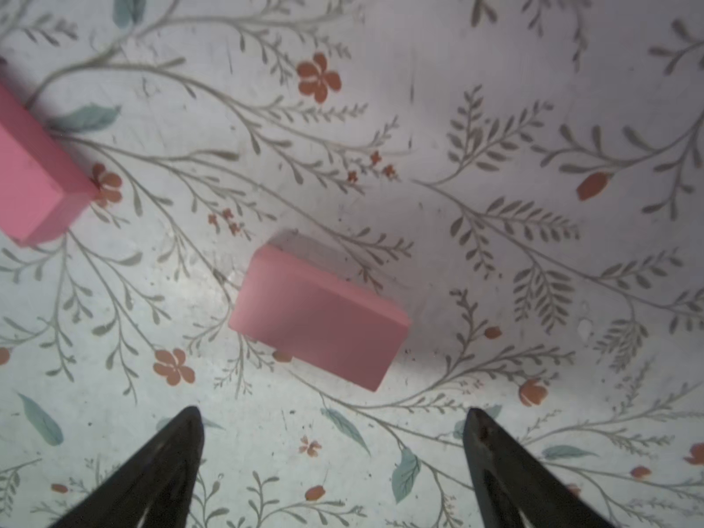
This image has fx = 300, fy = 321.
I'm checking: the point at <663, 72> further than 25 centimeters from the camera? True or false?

False.

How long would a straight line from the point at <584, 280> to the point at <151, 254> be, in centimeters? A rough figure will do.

17

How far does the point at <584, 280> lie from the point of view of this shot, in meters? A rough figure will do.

0.12

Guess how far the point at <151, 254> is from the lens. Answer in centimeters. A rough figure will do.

11

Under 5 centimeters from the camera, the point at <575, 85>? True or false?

False.

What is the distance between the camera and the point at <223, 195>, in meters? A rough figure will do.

0.11

